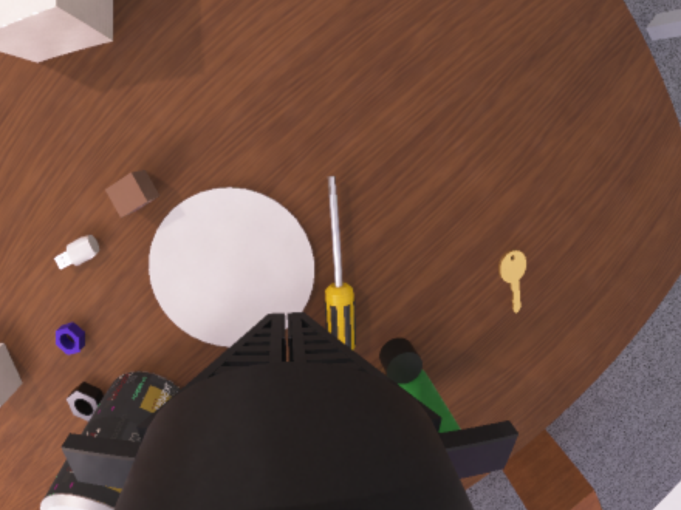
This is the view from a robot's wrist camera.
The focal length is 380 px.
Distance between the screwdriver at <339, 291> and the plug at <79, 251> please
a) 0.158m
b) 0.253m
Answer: a)
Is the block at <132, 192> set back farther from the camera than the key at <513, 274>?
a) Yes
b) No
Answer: b)
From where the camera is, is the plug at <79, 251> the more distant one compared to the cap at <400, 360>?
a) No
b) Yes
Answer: a)
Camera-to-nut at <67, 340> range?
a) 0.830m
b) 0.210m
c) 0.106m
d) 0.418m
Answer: b)
